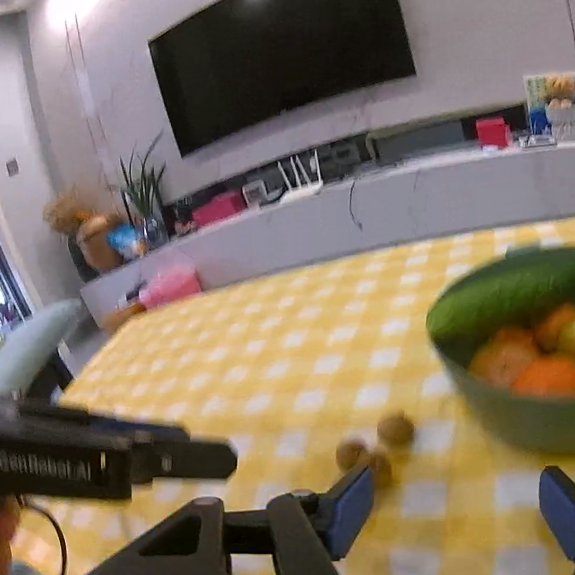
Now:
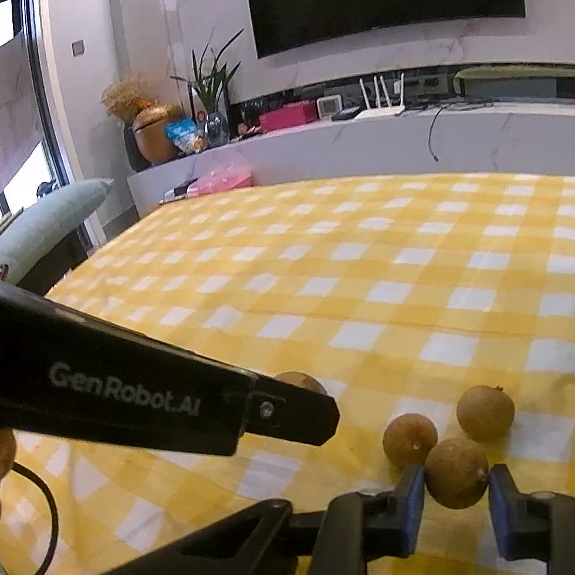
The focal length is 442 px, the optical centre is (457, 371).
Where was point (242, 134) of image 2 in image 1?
[179, 232]
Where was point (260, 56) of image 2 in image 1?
[183, 155]
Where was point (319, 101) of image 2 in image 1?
[244, 190]
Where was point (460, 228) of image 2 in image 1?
[374, 304]
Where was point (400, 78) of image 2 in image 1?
[314, 155]
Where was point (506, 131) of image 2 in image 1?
[418, 187]
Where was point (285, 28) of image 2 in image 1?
[200, 126]
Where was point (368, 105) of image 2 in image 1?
[289, 186]
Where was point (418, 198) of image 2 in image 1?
[339, 284]
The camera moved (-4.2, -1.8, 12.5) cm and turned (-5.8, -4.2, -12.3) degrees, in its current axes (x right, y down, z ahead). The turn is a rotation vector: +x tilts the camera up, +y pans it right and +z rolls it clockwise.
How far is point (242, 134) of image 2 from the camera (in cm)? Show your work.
Match in image 1: (179, 232)
Lens distortion: too large to triangulate
Estimated depth ≈ 180.5 cm
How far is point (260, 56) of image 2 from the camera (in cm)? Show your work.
Match in image 1: (183, 155)
Lens distortion: too large to triangulate
Estimated depth ≈ 150.2 cm
